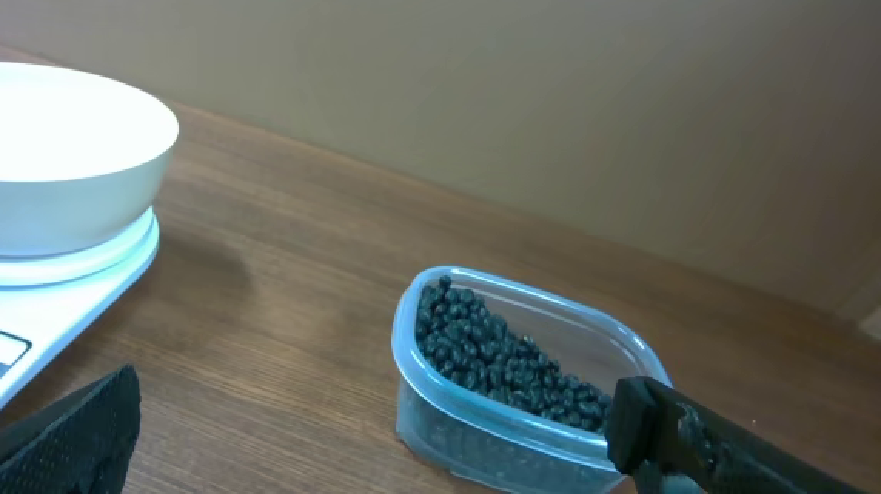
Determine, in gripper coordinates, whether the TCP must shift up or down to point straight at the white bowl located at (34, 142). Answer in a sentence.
For pointing at the white bowl located at (34, 142), the required vertical shift in the gripper frame is down.
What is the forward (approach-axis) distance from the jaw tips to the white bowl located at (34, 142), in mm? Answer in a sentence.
Depth-wise, along the approach, the white bowl located at (34, 142) lies in front of the fingers by 272 mm.
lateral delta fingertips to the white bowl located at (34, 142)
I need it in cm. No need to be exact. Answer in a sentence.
Centering the tool tip on the white bowl located at (34, 142) calls for a sideways translation of 25 cm left.
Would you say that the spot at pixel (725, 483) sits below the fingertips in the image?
Yes.
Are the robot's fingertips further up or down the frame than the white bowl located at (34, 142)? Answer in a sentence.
In the frame, the robot's fingertips appear further down.
